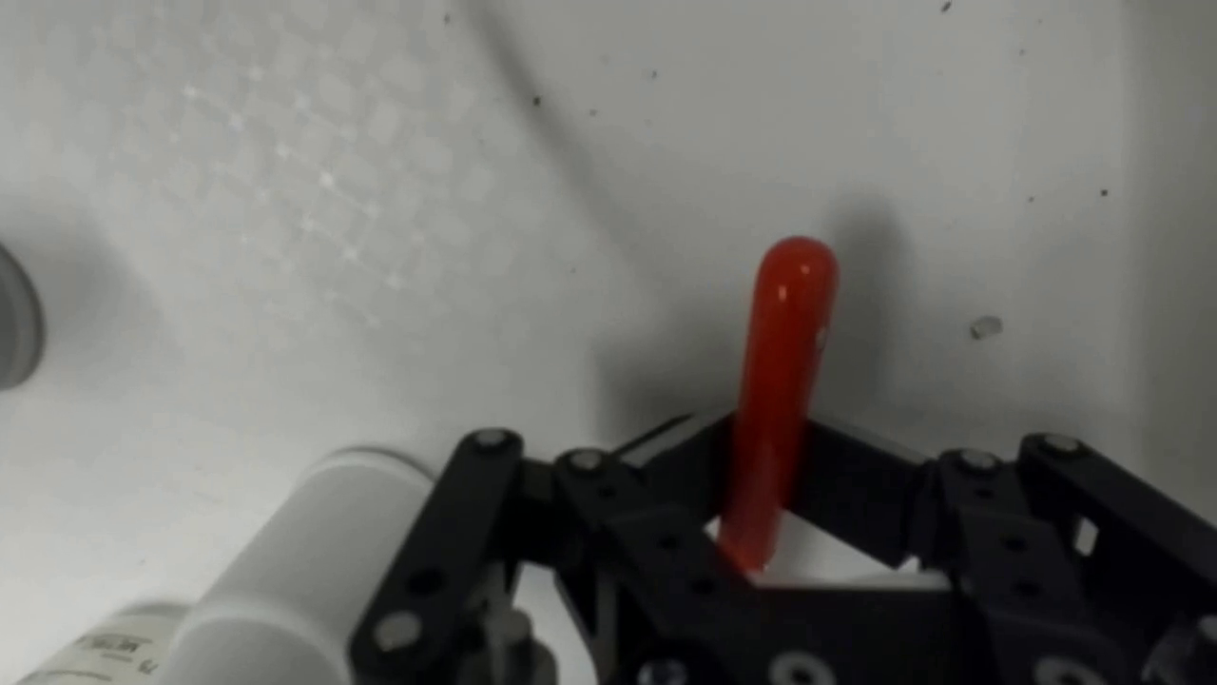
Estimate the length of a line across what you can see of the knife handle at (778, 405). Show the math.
True span ≈ 1.4 cm
Edge pixels: (739, 398), (807, 411)
Span in pixels = √((807 - 739)² + (411 - 398)²) = 69 px
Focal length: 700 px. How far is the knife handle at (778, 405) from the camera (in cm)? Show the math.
Distance = focal length × true span / span in pixels = 700 × 1.4 / 69 = 14.2 cm
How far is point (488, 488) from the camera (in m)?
0.115
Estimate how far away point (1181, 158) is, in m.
0.133
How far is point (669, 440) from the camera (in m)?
0.138
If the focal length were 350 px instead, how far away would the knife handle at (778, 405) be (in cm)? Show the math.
Distance = focal length × true span / span in pixels = 350 × 1.4 / 69 = 7.1 cm
